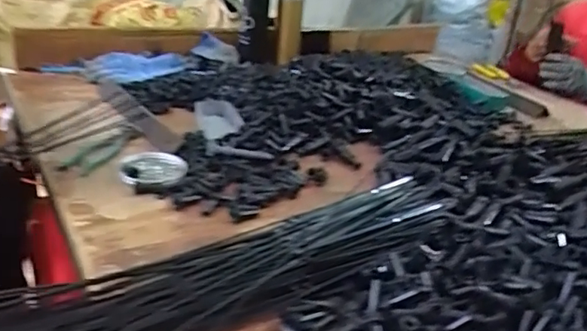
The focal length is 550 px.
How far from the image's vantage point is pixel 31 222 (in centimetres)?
100.0

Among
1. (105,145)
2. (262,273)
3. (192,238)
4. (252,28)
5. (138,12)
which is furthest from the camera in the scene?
(138,12)

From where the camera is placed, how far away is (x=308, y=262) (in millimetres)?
570

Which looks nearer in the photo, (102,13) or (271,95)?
(271,95)

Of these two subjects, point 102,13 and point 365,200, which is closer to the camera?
point 365,200

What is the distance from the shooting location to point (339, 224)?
62.6 cm

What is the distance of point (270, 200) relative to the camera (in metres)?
0.739

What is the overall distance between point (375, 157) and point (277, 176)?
0.630 feet

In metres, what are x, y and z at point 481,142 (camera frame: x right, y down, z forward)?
(0.298, -0.036, 0.874)

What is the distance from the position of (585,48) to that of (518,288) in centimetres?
117.5

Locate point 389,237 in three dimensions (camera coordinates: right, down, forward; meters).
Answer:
(0.108, 0.082, 0.623)

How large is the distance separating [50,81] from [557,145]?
2.983 feet

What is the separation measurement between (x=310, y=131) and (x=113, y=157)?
31.1 cm

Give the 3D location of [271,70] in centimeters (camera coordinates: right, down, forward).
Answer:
(-4.3, -18.5, 108.1)

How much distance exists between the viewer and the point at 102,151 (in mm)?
824

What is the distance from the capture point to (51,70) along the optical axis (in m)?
1.097

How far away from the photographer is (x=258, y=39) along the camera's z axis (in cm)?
132.8

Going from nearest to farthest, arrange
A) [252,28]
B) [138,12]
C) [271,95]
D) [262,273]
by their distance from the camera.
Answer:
[262,273], [271,95], [252,28], [138,12]

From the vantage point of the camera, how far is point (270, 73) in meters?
1.059

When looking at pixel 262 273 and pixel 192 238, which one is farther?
pixel 192 238

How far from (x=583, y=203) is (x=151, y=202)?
1.926 ft

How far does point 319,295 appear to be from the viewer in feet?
1.837

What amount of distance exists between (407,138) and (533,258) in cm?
38.9
